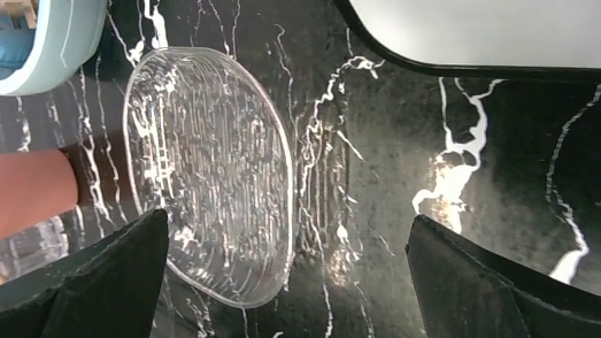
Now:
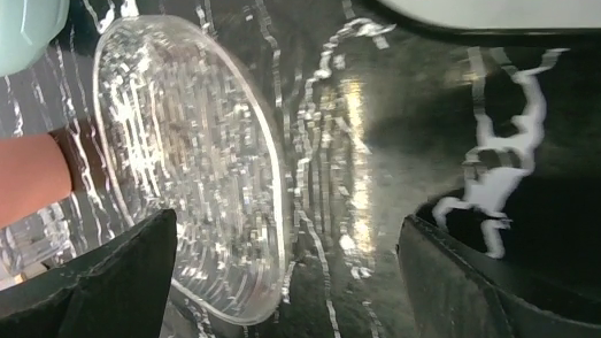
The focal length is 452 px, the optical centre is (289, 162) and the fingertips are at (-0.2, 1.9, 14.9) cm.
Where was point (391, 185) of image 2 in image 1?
[379, 183]
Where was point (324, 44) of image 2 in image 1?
[330, 74]
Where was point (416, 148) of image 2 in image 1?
[399, 153]
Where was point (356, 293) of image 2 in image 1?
[348, 275]
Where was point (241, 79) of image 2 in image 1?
[259, 101]
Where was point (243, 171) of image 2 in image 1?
[255, 177]
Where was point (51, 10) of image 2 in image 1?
[86, 39]
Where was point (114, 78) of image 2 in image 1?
[144, 97]
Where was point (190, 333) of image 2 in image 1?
[188, 334]
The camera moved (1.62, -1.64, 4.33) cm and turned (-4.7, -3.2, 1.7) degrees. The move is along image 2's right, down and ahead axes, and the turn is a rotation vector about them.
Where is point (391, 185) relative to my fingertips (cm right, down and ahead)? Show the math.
Match in image 1: (379, 183)
Lens distortion: small
With the camera's turn undone = (379, 183) rotated by (4.7, 3.2, -1.7) degrees = (406, 143)
Shift in y = 143 - 185 = -42 px
Pixels from centre = 143 - 162 = -19 px
Depth = (focal length * move down - pixels from centre * move ahead) / shift = (452 * (-1.64) - (-19) * 4.33) / (-42) = (-741.28 - (-82.27)) / (-42) = -659.01 / (-42) = 15.7 cm
Right of the camera = (x - centre x) * depth / focal length = (391 - 289) * 15.7 / 452 = 3.5 cm
Down from the camera = (y - centre y) * depth / focal length = (185 - 162) * 15.7 / 452 = 0.8 cm
Offset = (right, down, depth) - fingertips = (3.5, 0.8, 15.7) - (-0.2, 1.9, 14.9) = (3.7, -1.1, 0.8) cm
Would closing now pinch that exact spot? maybe
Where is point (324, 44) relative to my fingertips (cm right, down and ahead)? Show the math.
Match in image 1: (330, 74)
Lens distortion: small
With the camera's turn undone = (330, 74) rotated by (4.7, 3.2, -1.7) degrees = (353, 32)
Shift in x = 353 - 324 = 29 px
Pixels from centre = 353 - 289 = 64 px
Depth = (focal length * move right - pixels from centre * move ahead) / shift = (452 * 1.62 - 64 * 4.33) / 29 = (732.24 - 277.12) / 29 = 455.12 / 29 = 15.7 cm
Right of the camera = (x - centre x) * depth / focal length = (324 - 289) * 15.7 / 452 = 1.2 cm
Down from the camera = (y - centre y) * depth / focal length = (44 - 162) * 15.7 / 452 = -4.1 cm
Offset = (right, down, depth) - fingertips = (1.2, -4.1, 15.7) - (-0.2, 1.9, 14.9) = (1.4, -6.0, 0.8) cm
Would closing now pinch that exact spot? no
